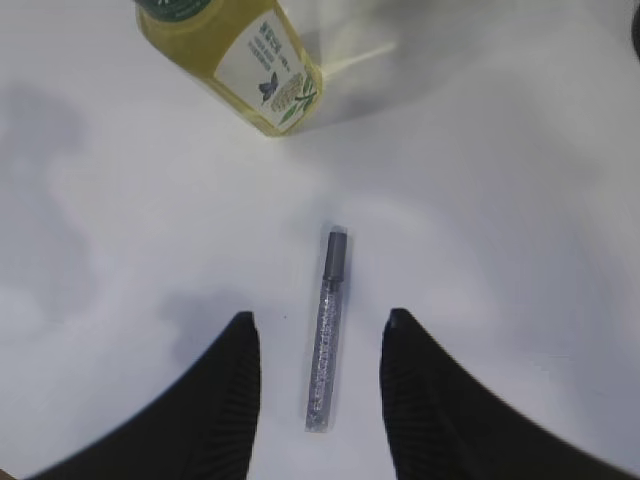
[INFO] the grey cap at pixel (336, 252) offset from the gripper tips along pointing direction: 18.7 centimeters
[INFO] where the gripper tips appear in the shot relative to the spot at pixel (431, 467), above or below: above
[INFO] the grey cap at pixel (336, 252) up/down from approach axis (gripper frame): down 8.0 centimeters
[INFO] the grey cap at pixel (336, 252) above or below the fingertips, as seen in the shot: above
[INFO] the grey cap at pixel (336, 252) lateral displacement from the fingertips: right 1.6 centimeters
